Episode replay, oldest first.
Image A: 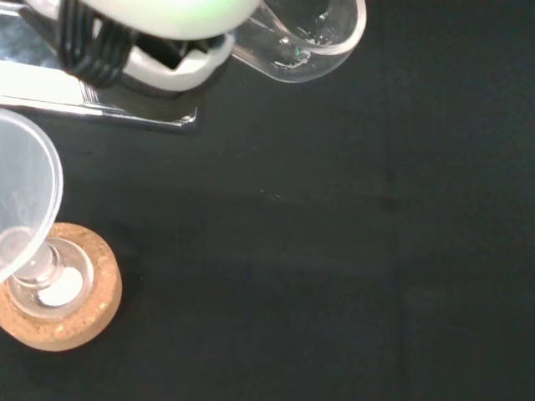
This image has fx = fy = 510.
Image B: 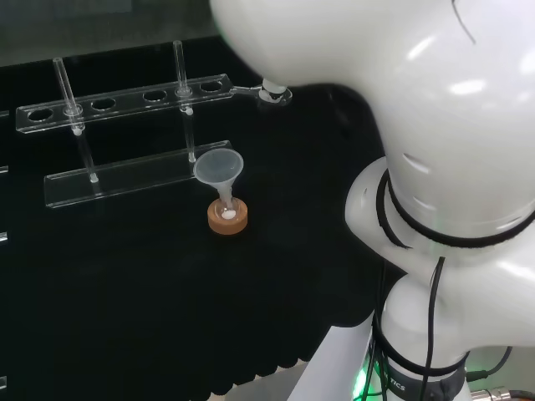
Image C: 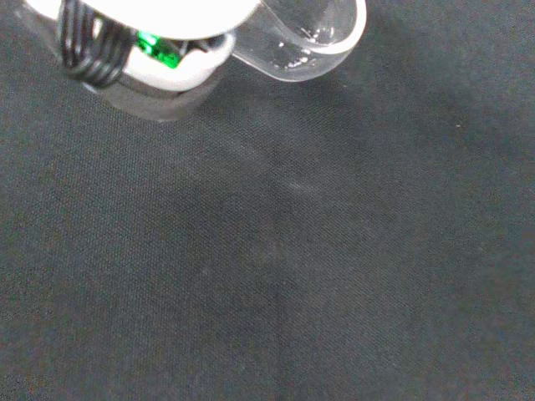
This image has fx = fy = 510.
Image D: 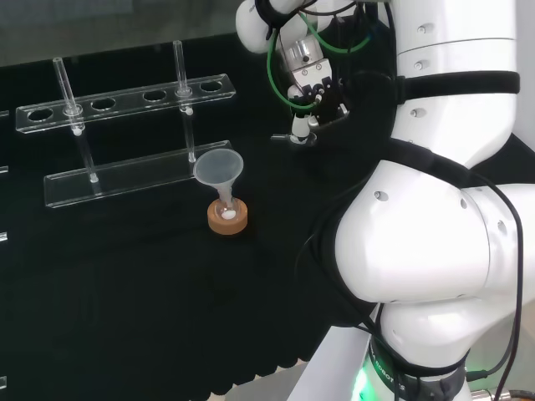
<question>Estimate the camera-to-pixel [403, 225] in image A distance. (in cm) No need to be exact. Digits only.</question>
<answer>42</answer>
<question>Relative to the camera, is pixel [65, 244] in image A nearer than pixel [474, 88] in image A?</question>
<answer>Yep</answer>
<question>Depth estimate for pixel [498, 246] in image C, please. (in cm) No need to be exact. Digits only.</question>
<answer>18</answer>
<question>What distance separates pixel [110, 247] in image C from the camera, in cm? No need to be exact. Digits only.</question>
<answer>14</answer>
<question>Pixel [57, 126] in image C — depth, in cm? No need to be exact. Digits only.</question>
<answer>15</answer>
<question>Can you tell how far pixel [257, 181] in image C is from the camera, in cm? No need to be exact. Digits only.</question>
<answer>16</answer>
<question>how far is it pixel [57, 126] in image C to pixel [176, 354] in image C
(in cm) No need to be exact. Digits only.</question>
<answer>7</answer>
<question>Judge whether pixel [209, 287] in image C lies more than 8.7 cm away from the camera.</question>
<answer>Yep</answer>
